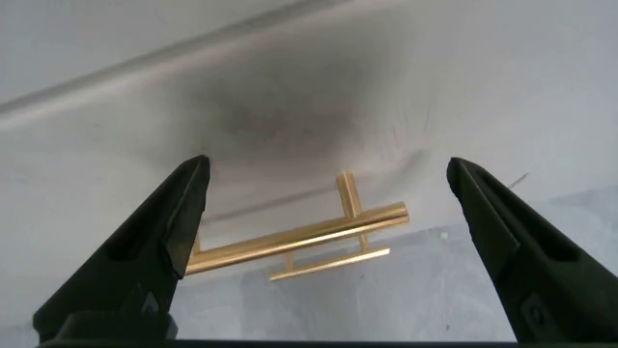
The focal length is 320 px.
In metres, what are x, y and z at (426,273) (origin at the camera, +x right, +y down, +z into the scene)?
(0.200, 0.172, 0.527)

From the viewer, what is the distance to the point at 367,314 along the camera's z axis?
533 millimetres

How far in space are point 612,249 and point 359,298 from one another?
389 millimetres

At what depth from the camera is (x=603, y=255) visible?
1.536ft

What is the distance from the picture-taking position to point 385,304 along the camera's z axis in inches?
20.85

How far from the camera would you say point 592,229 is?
18.96 inches

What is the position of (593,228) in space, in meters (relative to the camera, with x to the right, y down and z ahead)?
(0.442, 0.090, 0.482)

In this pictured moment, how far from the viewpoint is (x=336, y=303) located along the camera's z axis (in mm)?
551

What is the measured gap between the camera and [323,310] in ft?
1.813

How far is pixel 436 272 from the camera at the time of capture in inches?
20.61

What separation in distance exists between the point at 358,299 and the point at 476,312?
0.608 ft

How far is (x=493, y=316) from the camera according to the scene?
19.11 inches

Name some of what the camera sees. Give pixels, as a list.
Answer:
- brass handle (300, 238)
